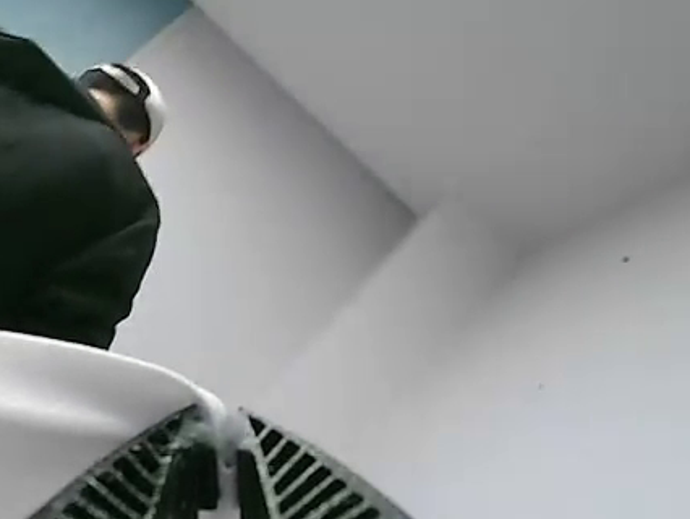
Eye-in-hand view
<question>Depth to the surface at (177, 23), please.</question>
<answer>2.43 meters</answer>
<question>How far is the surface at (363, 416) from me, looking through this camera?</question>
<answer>2.03 meters</answer>
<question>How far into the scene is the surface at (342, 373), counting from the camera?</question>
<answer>2.05 meters</answer>
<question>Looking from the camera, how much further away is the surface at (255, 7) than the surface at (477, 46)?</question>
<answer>0.37 meters</answer>
